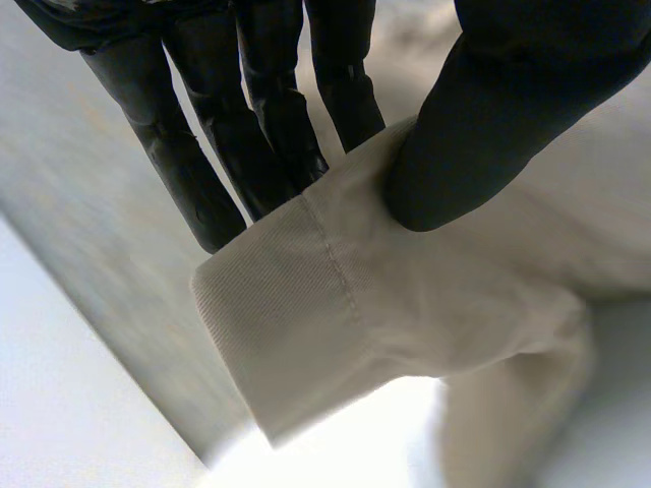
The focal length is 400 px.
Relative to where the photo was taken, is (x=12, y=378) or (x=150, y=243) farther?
(x=150, y=243)

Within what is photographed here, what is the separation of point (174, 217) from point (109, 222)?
109mm

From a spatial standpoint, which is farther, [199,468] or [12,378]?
[199,468]

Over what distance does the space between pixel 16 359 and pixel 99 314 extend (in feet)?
0.594

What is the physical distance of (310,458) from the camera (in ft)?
1.569

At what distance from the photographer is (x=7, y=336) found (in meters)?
0.518

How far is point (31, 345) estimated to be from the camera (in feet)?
1.776

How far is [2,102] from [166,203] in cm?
30.6

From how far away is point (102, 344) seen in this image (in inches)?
26.58

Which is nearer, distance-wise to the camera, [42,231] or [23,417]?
[23,417]

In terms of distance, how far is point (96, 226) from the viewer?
0.675 meters

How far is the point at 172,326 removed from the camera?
0.697 m

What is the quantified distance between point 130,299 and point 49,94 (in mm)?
366

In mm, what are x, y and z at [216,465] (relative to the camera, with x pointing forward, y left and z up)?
(661, 184, -364)

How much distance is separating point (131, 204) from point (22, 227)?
0.182 meters

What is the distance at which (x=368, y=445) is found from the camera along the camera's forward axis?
0.415 meters

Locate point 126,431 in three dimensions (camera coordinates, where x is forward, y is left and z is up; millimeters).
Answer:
(589, 297, -275)

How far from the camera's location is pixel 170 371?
2.302 ft

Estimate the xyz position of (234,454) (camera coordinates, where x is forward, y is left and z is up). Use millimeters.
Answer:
(646, 150, -339)

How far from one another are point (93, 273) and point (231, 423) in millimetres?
358

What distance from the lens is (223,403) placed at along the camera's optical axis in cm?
71.4
